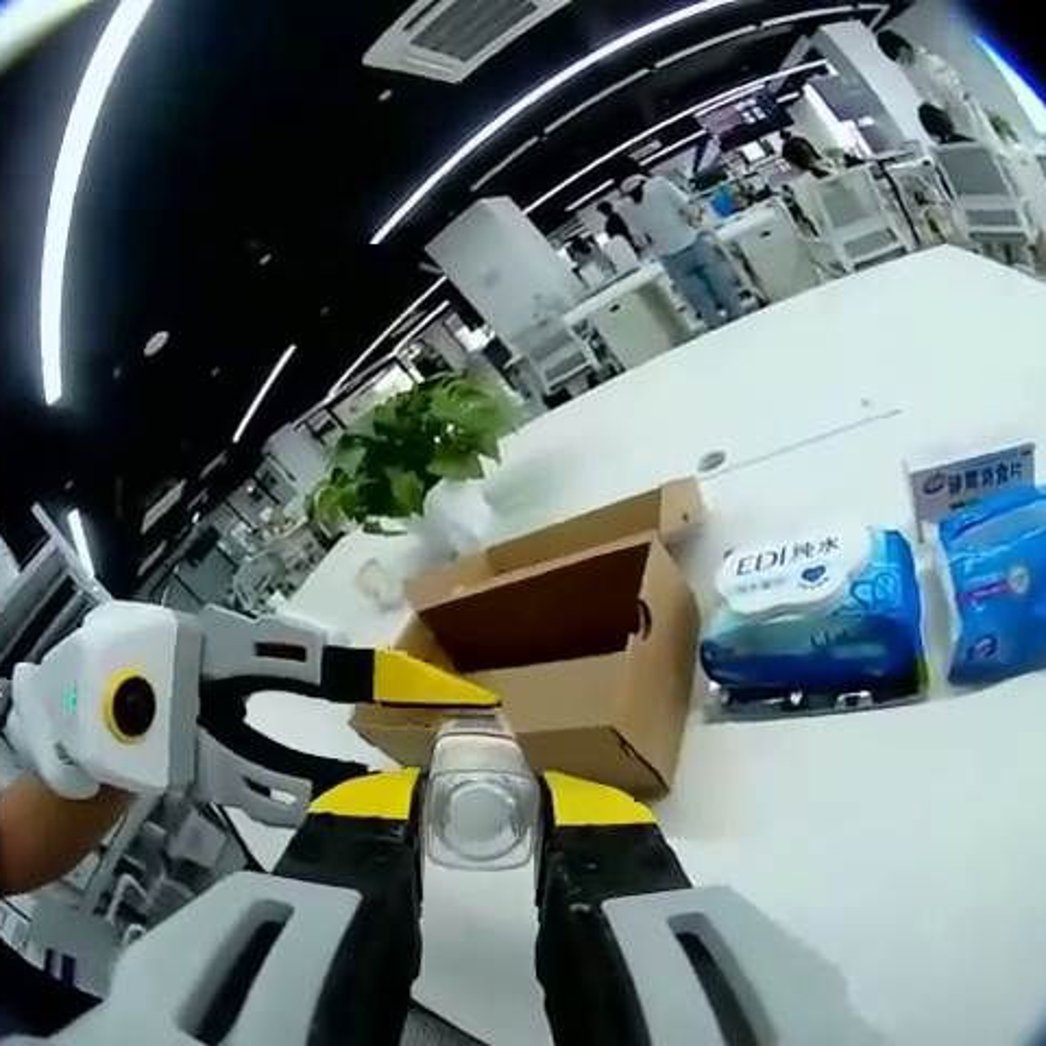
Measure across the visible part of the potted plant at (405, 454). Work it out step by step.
Physical size ≈ 23.7 cm
Edge pixels: (341, 435), (480, 477)
Apparent size = √((480 - 341)² + (477 - 435)²) = 145 px
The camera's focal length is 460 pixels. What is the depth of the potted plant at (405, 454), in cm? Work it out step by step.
Distance = focal length · physical size / apparent size = 460 · 23.7 / 145 = 75.2 cm
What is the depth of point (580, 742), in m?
0.242
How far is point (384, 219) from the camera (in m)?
3.460
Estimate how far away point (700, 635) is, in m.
0.331
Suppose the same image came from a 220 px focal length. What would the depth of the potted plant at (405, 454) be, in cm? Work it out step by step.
Distance = focal length · physical size / apparent size = 220 · 23.7 / 145 = 36.0 cm
